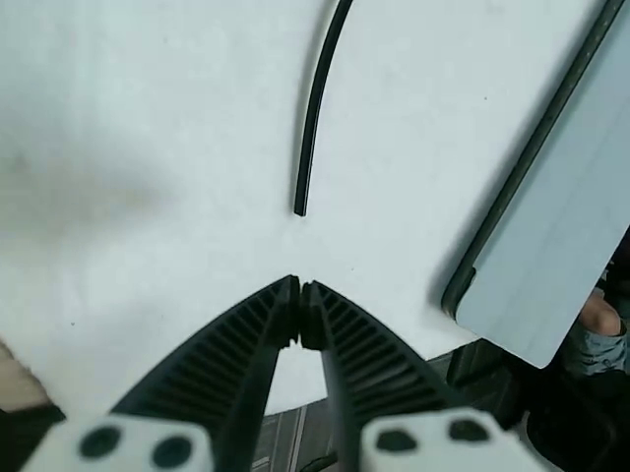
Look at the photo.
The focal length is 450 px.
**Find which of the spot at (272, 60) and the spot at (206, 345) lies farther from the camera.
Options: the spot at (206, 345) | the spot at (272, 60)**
the spot at (272, 60)

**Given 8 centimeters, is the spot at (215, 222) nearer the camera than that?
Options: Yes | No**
No

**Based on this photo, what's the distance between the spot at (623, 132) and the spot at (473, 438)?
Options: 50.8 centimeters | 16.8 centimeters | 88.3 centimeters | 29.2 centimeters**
29.2 centimeters

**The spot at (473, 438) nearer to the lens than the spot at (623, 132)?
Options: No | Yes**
Yes

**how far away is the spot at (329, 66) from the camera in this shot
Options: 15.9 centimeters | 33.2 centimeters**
15.9 centimeters

